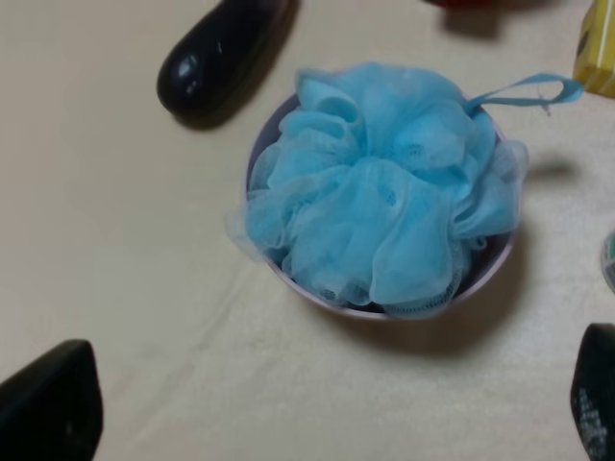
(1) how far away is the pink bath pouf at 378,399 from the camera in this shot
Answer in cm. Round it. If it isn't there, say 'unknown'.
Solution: unknown
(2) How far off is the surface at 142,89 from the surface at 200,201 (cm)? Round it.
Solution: 10cm
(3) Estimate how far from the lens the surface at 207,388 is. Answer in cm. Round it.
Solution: 34cm
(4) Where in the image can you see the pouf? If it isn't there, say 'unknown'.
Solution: 380,192
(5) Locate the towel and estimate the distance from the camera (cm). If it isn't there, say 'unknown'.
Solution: unknown
